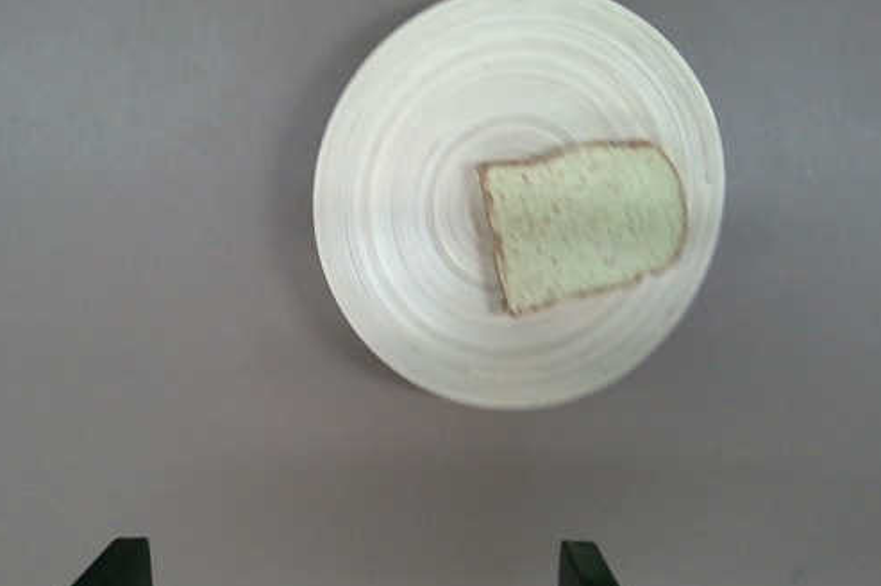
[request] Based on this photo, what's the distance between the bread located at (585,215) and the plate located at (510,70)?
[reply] Around 118 mm.
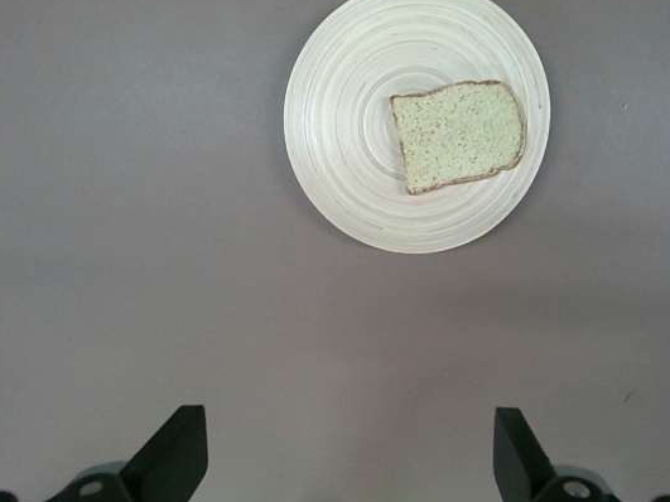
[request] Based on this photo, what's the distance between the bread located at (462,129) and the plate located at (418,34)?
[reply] Around 118 mm.
